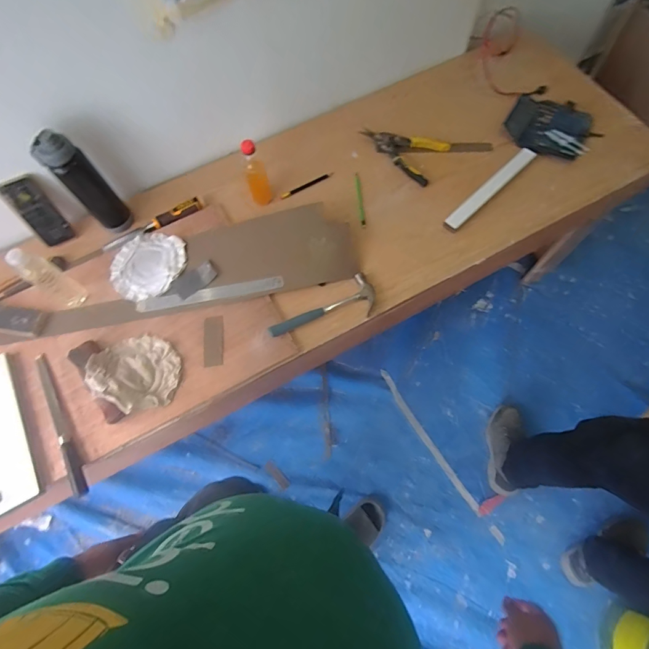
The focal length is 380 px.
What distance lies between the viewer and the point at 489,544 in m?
1.205

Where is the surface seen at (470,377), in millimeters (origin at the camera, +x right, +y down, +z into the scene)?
(524, 190, 1384)

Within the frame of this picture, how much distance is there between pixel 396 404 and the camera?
4.467 feet

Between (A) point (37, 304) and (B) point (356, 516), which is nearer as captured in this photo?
(A) point (37, 304)

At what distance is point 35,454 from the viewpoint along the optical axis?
2.539ft

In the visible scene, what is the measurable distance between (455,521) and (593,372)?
0.731 metres

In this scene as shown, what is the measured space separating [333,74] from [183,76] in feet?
1.244

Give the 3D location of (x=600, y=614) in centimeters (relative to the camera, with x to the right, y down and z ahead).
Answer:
(80.0, 84.1, 111.6)

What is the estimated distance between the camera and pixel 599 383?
54.02 inches

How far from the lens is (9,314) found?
85.3cm

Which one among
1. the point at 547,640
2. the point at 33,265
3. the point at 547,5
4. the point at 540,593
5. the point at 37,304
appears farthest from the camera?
the point at 547,5

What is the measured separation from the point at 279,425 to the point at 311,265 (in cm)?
67.1

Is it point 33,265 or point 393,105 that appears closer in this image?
point 33,265

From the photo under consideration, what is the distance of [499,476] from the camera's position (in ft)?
4.020

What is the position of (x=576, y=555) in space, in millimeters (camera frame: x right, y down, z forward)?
(763, 700, 1166)

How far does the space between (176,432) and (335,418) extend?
0.649 m

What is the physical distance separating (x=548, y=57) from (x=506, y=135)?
35.0 cm

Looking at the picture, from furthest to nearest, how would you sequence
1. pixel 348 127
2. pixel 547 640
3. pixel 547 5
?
1. pixel 547 5
2. pixel 348 127
3. pixel 547 640

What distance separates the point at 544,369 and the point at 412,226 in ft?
2.707

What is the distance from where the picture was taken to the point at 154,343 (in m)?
0.830

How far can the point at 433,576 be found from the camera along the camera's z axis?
1175 mm

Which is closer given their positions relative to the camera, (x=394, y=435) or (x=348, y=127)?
(x=348, y=127)

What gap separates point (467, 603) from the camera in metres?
1.140
